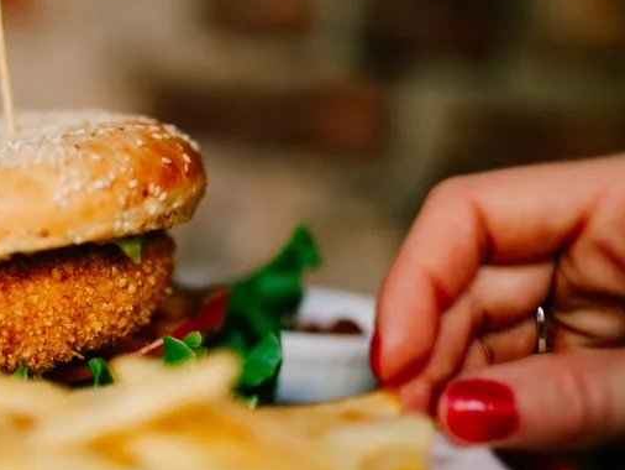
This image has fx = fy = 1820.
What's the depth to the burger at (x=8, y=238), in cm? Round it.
46 centimetres.
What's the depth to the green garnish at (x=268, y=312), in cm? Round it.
56 centimetres.
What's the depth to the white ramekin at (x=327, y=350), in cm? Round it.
52 centimetres.
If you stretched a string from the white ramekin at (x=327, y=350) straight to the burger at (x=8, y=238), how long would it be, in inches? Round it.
4 inches.
